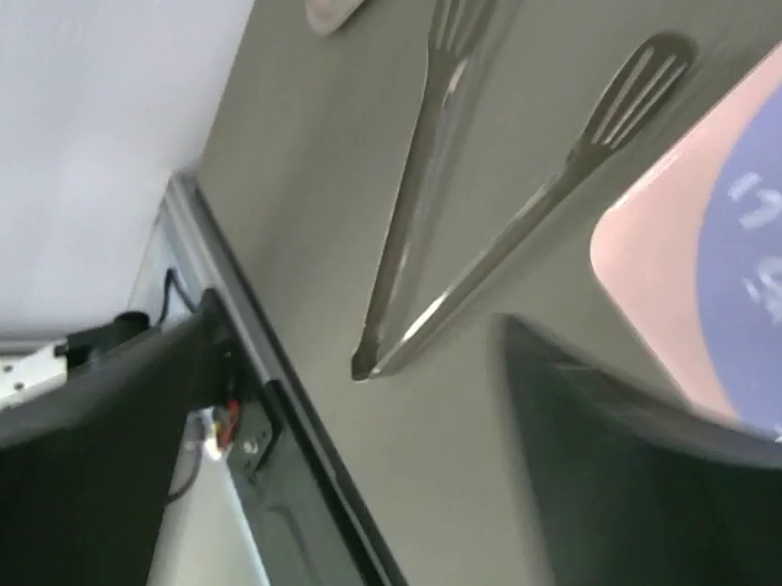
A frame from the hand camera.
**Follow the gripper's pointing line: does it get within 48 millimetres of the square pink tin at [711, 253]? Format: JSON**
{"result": false}

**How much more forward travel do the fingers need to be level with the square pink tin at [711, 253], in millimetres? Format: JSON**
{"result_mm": 38}

